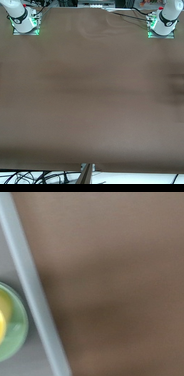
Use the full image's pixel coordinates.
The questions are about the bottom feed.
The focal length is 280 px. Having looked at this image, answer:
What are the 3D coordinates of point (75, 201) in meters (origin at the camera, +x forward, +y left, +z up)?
(0.383, 0.023, 0.113)

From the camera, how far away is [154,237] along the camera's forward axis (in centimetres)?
39.6

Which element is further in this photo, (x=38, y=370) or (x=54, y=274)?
(x=38, y=370)

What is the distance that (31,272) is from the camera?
0.368 metres

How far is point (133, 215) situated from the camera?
1.274ft

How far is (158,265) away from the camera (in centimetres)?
40.6

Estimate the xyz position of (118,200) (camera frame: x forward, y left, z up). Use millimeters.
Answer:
(383, -37, 116)

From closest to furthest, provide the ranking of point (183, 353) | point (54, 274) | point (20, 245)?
point (20, 245) < point (54, 274) < point (183, 353)

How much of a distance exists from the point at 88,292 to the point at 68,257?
0.059 m

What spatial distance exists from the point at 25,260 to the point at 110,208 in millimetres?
136

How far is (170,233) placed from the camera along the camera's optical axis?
0.395 metres

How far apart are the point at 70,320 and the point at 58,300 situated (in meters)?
0.036

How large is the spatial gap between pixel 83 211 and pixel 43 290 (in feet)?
0.420

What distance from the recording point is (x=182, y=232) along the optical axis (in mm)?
395

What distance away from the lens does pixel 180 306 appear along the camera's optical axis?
1.383 ft

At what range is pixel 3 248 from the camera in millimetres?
395

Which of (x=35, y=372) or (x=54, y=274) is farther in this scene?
(x=35, y=372)
